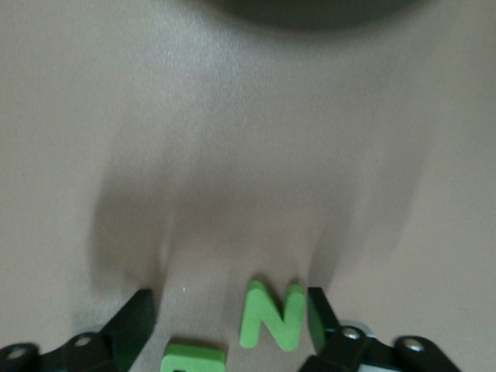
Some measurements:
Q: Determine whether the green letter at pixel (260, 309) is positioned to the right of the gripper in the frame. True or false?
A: true
